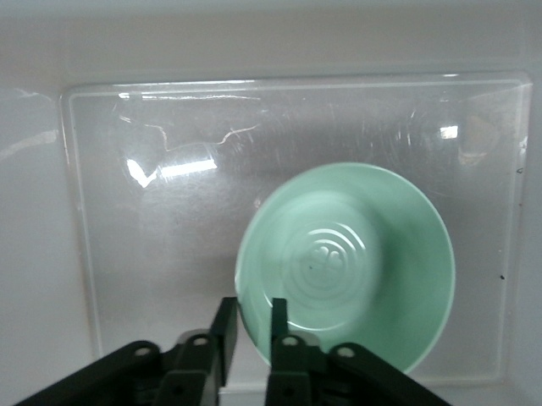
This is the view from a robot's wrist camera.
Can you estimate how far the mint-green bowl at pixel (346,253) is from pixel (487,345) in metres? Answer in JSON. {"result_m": 0.130}
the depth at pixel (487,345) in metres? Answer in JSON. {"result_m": 0.233}
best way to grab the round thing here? Pinch it by the rim
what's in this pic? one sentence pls A mint-green bowl sits in a pale, smooth-walled bin, with black gripper fingers reaching in from the bottom edge.
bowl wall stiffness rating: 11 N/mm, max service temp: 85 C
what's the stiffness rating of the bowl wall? 11 N/mm
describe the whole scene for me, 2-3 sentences The camera looks down into a whitish bin with a shiny, scuffed bottom that reflects bright lights. A round mint-green bowl with concentric rings in its base lies right of center. Two black gripper fingers come in from the bottom, with one overlapping the bowl.
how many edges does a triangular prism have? A triangular prism has nine edges.
